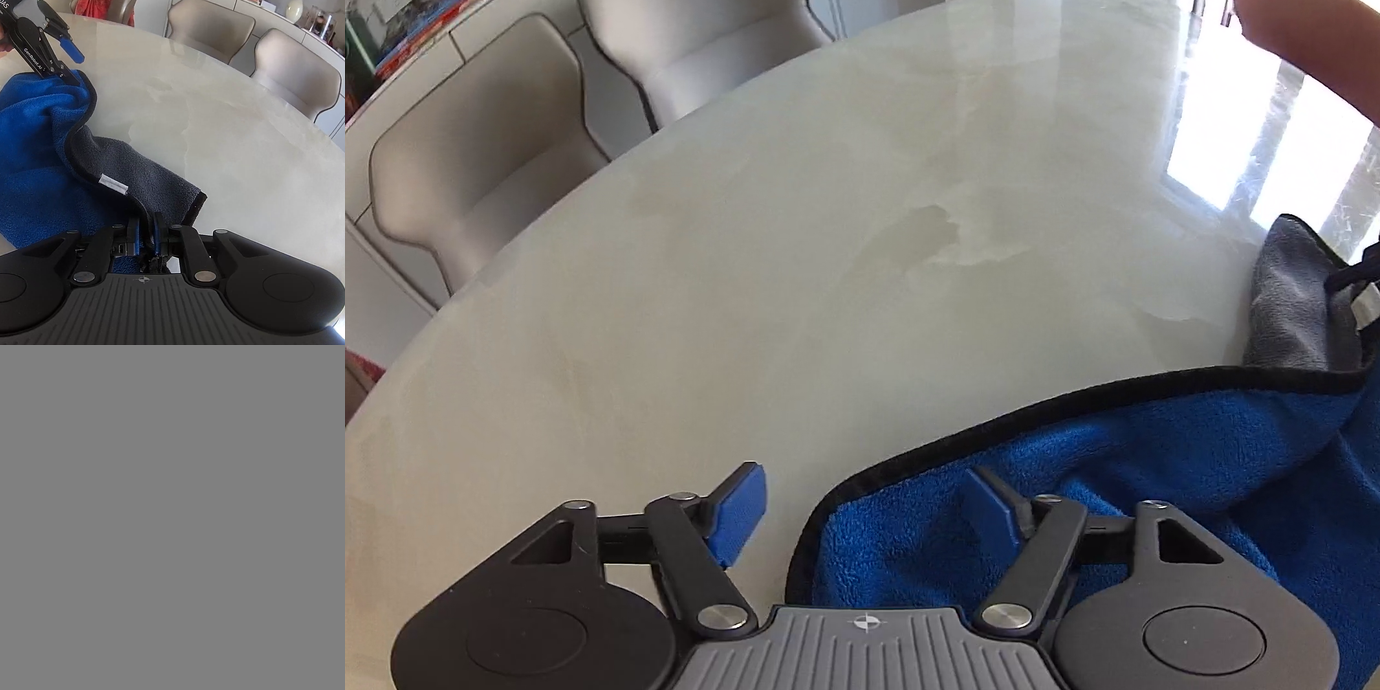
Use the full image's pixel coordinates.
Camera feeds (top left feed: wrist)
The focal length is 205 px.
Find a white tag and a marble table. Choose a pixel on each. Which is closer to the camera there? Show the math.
White tag: at (114, 184), depth ≈ 14.0 cm
Marble table: at (239, 142), depth ≈ 25.3 cm
Compare the depths: 14.0 < 25.3
Answer: white tag
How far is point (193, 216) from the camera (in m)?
0.149
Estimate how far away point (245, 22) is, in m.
0.675
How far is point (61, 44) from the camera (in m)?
0.251
